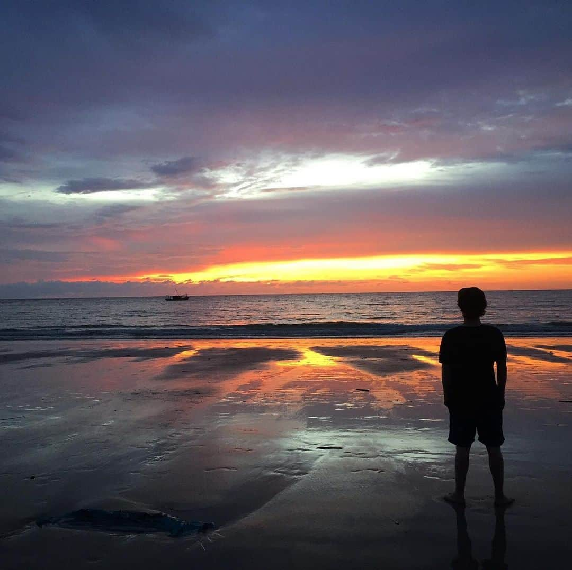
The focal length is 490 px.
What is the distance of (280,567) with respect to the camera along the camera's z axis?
11.9 feet

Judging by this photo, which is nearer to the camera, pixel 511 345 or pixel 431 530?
pixel 431 530

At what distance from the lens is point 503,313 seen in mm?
59219

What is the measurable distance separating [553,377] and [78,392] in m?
11.0

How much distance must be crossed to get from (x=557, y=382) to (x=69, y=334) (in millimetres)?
30253

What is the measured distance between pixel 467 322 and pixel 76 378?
1102 cm

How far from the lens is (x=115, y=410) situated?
9.03m

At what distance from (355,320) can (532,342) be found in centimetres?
3172

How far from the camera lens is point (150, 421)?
320 inches

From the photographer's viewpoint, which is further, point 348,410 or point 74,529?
point 348,410

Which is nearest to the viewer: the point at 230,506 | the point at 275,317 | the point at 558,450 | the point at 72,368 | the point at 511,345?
the point at 230,506

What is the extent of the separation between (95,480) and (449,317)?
165 feet

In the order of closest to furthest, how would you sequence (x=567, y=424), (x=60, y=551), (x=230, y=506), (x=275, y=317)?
(x=60, y=551) → (x=230, y=506) → (x=567, y=424) → (x=275, y=317)

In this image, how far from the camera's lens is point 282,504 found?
4.72 m

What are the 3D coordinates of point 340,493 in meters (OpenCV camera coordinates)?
(0.55, 2.10, 4.96)

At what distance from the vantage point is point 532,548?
12.6 ft

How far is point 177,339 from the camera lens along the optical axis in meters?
27.5

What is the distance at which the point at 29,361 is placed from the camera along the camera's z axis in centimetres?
1678

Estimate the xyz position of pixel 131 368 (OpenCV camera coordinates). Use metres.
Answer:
(-4.58, 2.49, 14.59)

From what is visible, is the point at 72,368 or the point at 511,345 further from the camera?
the point at 511,345

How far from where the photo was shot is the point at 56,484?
535cm

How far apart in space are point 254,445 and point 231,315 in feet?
192

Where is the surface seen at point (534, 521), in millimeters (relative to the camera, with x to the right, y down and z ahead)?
(2153, 2056, 4270)
